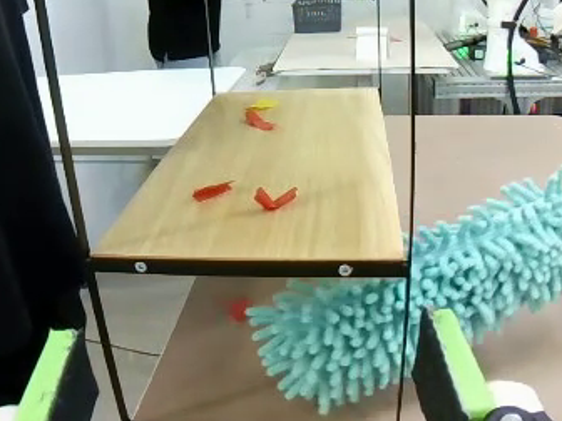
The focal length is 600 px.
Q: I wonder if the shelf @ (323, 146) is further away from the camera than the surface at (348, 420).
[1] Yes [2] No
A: 1
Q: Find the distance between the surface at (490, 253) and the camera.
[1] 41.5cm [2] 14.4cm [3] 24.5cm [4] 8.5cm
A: 1
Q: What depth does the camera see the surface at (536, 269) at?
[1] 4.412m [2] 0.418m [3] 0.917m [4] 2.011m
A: 2
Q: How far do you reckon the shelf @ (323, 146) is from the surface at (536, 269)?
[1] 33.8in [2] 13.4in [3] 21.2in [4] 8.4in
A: 4
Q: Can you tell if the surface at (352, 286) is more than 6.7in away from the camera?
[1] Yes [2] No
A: 1
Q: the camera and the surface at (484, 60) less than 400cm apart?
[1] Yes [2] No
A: 1
